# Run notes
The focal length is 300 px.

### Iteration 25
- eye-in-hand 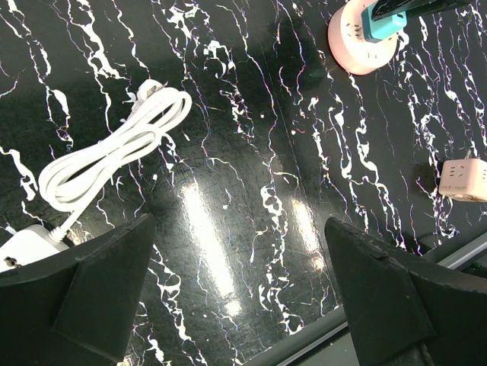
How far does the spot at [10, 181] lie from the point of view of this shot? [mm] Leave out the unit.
289
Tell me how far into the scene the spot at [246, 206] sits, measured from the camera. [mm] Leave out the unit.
376
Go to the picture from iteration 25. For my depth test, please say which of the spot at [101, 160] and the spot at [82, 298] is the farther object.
spot at [101, 160]

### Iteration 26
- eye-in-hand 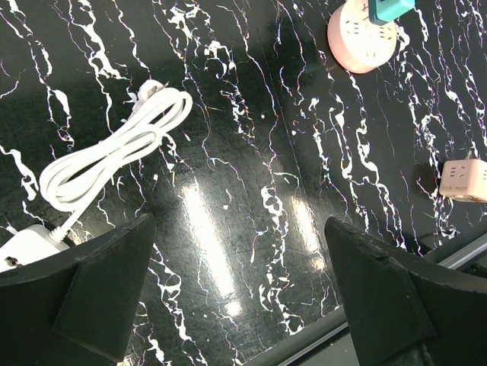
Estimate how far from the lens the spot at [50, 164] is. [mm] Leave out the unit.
285
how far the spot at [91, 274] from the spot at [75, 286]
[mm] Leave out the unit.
8
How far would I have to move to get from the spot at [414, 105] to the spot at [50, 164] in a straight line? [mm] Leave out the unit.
516

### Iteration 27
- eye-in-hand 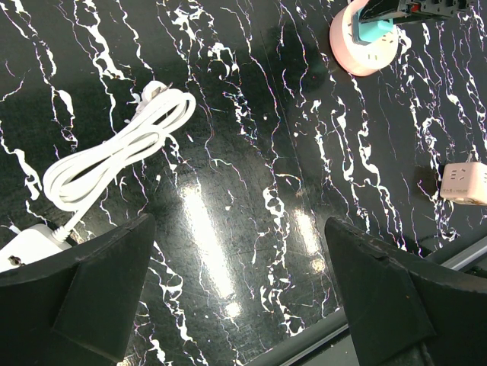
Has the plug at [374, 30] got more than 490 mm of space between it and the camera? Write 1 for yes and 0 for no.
0
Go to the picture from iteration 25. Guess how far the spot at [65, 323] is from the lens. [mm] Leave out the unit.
74
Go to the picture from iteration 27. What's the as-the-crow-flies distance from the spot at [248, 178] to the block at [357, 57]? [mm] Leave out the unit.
227
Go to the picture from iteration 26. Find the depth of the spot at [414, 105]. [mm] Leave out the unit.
479
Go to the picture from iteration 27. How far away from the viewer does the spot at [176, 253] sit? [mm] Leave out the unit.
346
